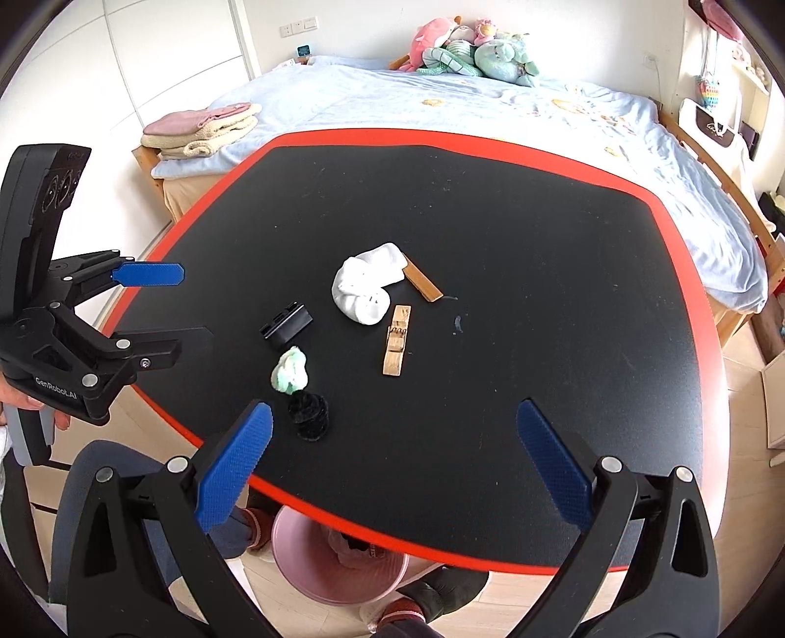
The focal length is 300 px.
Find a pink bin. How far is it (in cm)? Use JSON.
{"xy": [335, 568], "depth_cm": 42.7}
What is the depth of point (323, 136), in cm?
46.6
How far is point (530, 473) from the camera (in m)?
0.161
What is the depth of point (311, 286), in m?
0.263
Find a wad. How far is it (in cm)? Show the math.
Pixel: (291, 372)
Edges: (277, 363), (308, 380)
Apparent size = √((308 − 277)² + (380 − 363)²) = 35 px
Real size ≈ 2.5 cm
Distance from the camera = focal length × real size / apparent size = 300 × 2.5 / 35 = 21.4 cm
